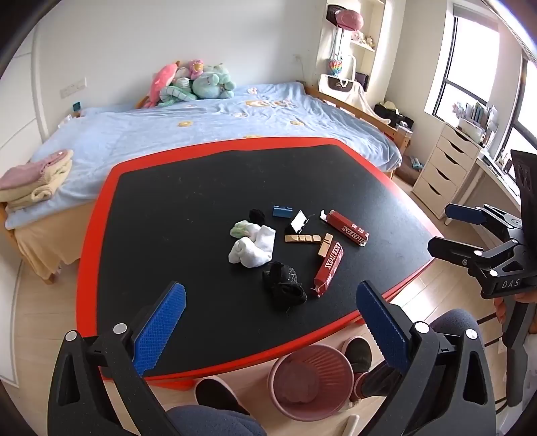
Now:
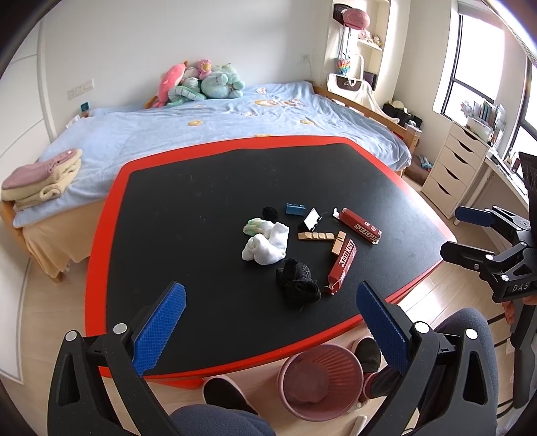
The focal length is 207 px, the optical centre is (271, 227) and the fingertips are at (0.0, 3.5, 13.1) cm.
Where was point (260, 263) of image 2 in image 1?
[247, 266]
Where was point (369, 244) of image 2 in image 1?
[356, 247]
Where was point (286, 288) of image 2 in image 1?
[273, 290]
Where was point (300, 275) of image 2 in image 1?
[285, 278]
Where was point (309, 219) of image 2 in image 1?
[296, 221]
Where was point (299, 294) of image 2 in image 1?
[285, 296]
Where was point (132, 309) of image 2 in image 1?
[123, 310]
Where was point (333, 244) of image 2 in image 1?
[320, 247]
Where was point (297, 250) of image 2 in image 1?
[283, 252]
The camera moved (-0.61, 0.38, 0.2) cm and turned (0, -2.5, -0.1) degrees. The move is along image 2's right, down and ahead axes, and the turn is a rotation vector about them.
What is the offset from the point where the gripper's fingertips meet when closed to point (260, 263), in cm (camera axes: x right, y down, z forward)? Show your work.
In image 1: (247, 266)
Lens distortion: small
With the camera's turn undone = (247, 266) rotated by (0, 2.5, 0.1) degrees = (256, 266)
Parallax in x = 256 - 260 = -4 px, too small to triangulate
Estimated depth ≈ 26.5 cm
Right of the camera = (x - centre x) × depth / focal length = (260 - 271) × 26.5 / 207 = -1.4 cm
Down from the camera = (y - centre y) × depth / focal length = (263 - 227) × 26.5 / 207 = 4.6 cm
From the fingertips = (right, down, depth) - fingertips = (-1.4, 4.6, 26.5) - (0.0, 3.5, 13.1) = (-1.4, 1.1, 13.4) cm
Is that point where the fingertips would close? no
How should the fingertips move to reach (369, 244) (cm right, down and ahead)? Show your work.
In image 1: (356, 247)
Lens distortion: small
With the camera's turn undone = (356, 247) rotated by (0, 2.5, 0.1) degrees = (367, 248)
Parallax in y = 248 - 244 = 4 px, too small to triangulate
Estimated depth ≈ 31.9 cm
Right of the camera ≈ 16.3 cm
Down from the camera ≈ 3.0 cm
From the fingertips = (right, down, depth) - fingertips = (16.3, 3.0, 31.9) - (0.0, 3.5, 13.1) = (16.3, -0.5, 18.8) cm
Is that point where the fingertips would close? no
